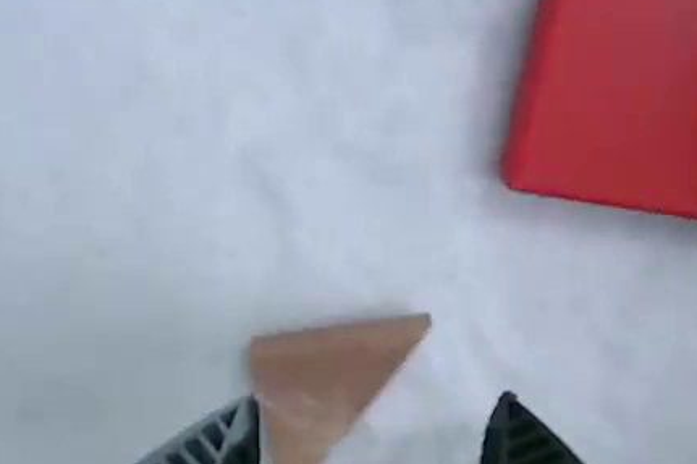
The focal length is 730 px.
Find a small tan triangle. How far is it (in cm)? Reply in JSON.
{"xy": [327, 380], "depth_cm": 14.5}
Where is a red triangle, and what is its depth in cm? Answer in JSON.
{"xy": [667, 67], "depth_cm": 11.8}
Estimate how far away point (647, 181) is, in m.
0.12
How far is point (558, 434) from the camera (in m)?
0.15
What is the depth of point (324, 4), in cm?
12.1
